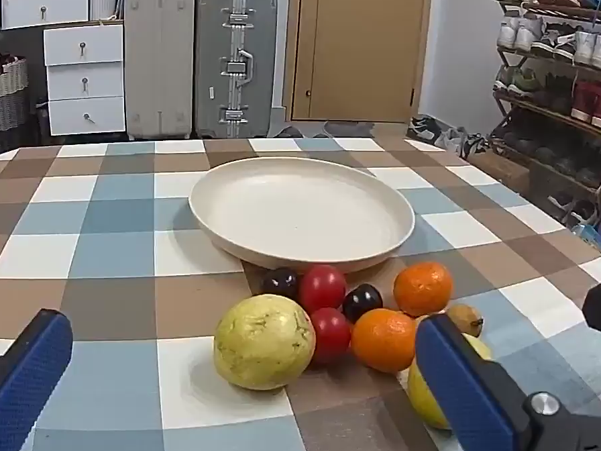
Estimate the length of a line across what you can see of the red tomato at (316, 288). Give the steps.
True size ≈ 3.7 cm
Edge pixels: (298, 293), (345, 281)
Size in pixels = √((345 - 298)² + (293 - 281)²) = 49 px
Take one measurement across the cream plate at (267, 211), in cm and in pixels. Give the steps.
True size ≈ 23.4 cm
Edge pixels: (191, 209), (414, 216)
Size in pixels = √((414 - 191)² + (216 - 209)²) = 223 px
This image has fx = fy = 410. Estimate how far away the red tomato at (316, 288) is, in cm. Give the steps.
Distance from the camera = focal length · true size / size in pixels = 410 · 3.7 / 49 = 31.0 cm
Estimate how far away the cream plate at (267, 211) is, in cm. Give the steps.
Distance from the camera = focal length · true size / size in pixels = 410 · 23.4 / 223 = 43.0 cm
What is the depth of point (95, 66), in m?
1.91
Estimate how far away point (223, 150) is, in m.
0.65
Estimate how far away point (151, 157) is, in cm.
61.3
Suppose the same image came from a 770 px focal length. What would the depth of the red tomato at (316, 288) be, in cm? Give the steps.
Distance from the camera = focal length · true size / size in pixels = 770 · 3.7 / 49 = 58.1 cm
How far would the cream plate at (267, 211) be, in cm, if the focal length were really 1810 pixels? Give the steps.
Distance from the camera = focal length · true size / size in pixels = 1810 · 23.4 / 223 = 189.9 cm
